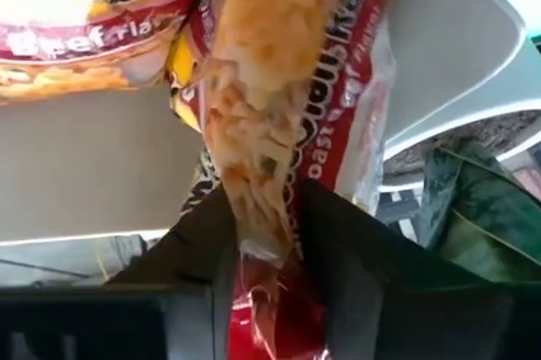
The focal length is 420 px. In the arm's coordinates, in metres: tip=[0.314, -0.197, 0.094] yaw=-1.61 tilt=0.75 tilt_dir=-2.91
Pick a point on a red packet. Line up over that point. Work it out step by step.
Red packet: pixel (279, 96)
Spot straight below the gripper: (224, 24)
Gap right in the image ≈ 0.003 m
Gap up in the image ≈ 0.025 m, ignoring height (the point only appears below the landing spot because of the viewpoint)
Image right, in the arm's axes = (cos(yaw), sin(yaw)) = (cos(-1.61), sin(-1.61)) = (-0.039, -0.999)
Image up, in the arm's axes = (-sin(yaw), cos(yaw)) = (0.999, -0.039)
Move = gap right × image right + gap up × image up = 0.003 × (-0.039, -0.999) + 0.025 × (0.999, -0.039) = (0.025, -0.004) m
New position = tip + move = (0.314, -0.197) + (0.025, -0.004) = (0.339, -0.201) m
Distance to move = √(0.025² + (-0.004)²) = 0.025 m
Lined up before the move (within 0.02 m)? 0.025 ≥ 0.02, so no
